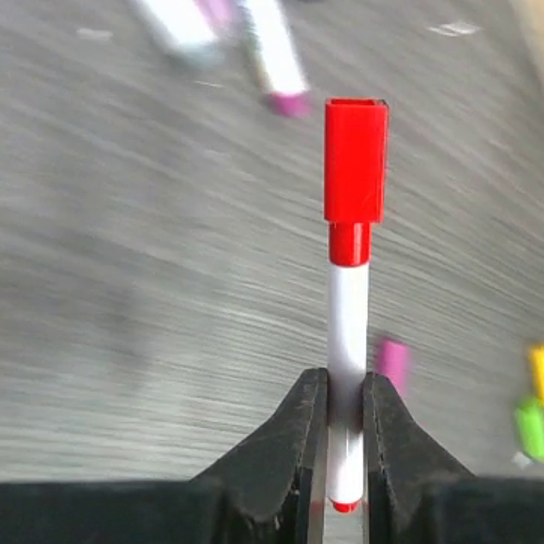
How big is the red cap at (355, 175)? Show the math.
Actual size: about 3.3 cm
Opposite edges: (353, 266), (357, 100)
Size in the image = sqrt((357 - 353)^2 + (266 - 100)^2) = 166 px
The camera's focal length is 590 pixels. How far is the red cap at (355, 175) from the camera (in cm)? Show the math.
Distance from the camera = focal length * actual size / size in the image = 590 * 3.3 / 166 = 11.7 cm
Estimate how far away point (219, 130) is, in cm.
19.8
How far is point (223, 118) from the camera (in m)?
0.198
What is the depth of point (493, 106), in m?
0.289
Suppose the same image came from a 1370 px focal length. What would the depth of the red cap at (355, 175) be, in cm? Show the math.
Distance from the camera = focal length * actual size / size in the image = 1370 * 3.3 / 166 = 27.2 cm
